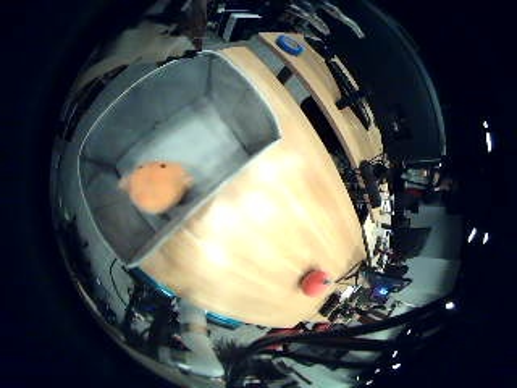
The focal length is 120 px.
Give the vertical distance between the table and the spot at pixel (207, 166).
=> 1.7 centimetres
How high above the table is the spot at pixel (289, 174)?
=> 0.0 centimetres
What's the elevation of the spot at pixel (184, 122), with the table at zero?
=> 1.6 centimetres
